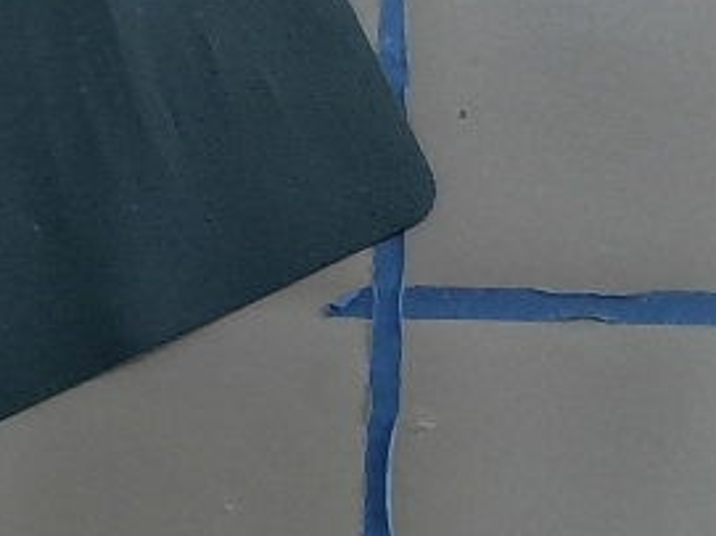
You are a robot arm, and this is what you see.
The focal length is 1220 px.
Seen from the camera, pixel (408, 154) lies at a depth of 376 millimeters.
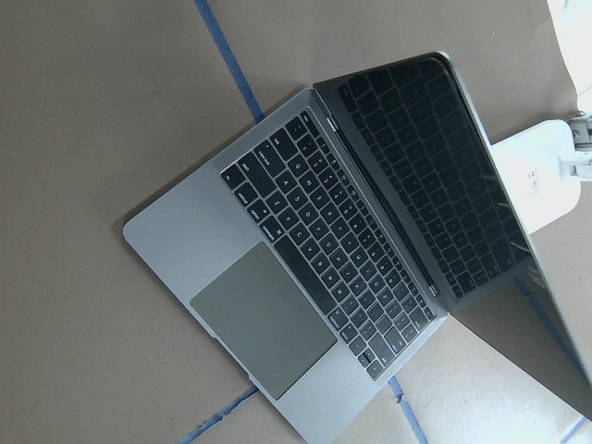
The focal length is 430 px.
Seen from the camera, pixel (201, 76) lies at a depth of 363 millimeters.
